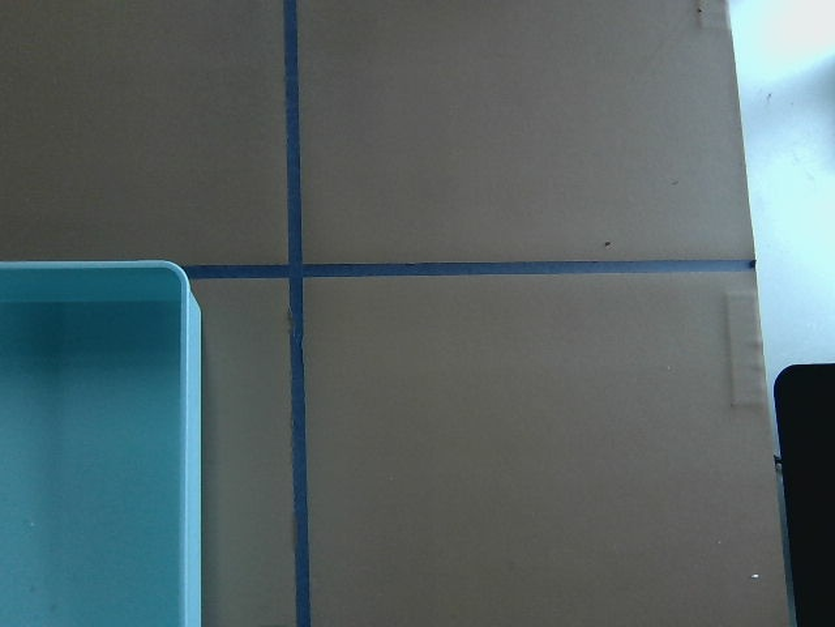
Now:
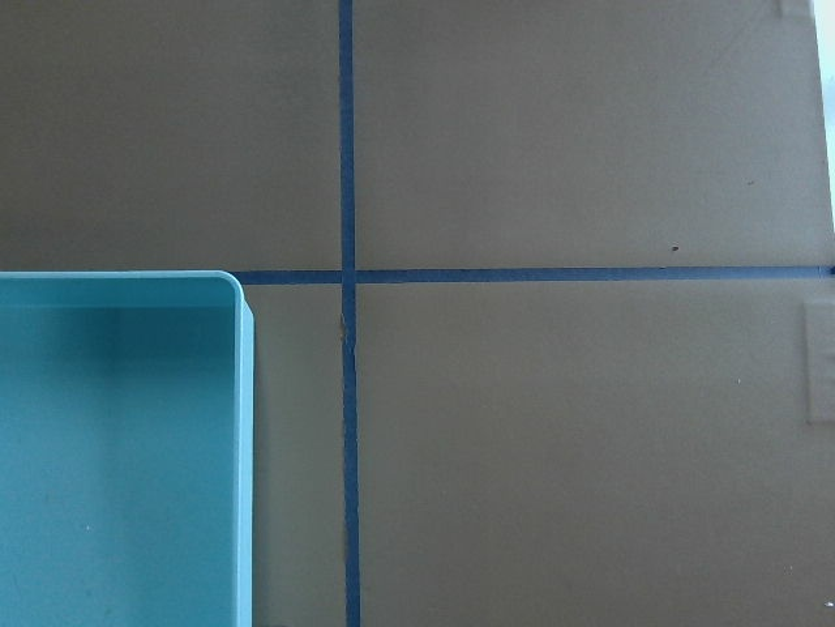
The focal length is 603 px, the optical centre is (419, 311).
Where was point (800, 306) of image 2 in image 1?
[722, 297]
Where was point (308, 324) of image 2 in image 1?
[255, 317]
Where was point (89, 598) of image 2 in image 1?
[32, 596]
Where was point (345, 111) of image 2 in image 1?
[290, 110]
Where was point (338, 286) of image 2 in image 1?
[286, 280]
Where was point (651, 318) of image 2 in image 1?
[586, 309]
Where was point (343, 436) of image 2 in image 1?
[291, 427]
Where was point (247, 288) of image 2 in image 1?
[194, 281]
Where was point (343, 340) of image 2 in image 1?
[291, 333]
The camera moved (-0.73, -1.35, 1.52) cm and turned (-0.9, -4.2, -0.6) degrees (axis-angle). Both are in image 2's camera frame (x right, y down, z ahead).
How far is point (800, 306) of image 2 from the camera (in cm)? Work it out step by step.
Same point in image 1: (722, 297)
Lens distortion: small
Corrected for the turn = (722, 297) rotated by (0.9, 4.2, 0.6) degrees = (780, 290)
Parallax in x = 780 - 800 = -20 px
Pixels from centre = 780 - 419 = 361 px
Depth = (focal length * move right - pixels from centre * move ahead) / parallax = (603 * (-0.73) - 361 * 1.52) / (-20) = (-440.19 - 548.72) / (-20) = -988.91 / (-20) = 49.4 cm
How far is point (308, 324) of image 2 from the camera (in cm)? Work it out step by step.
Same point in image 1: (255, 317)
Lens distortion: small
Corrected for the turn = (255, 317) rotated by (0.9, 4.2, 0.6) degrees = (302, 306)
Parallax in y = 306 - 324 = -18 px
Pixels from centre = 306 - 311 = -5 px
Depth = (focal length * move down - pixels from centre * move ahead) / parallax = (603 * (-1.35) - (-5) * 1.52) / (-18) = (-814.05 - (-7.6)) / (-18) = -806.45 / (-18) = 44.8 cm
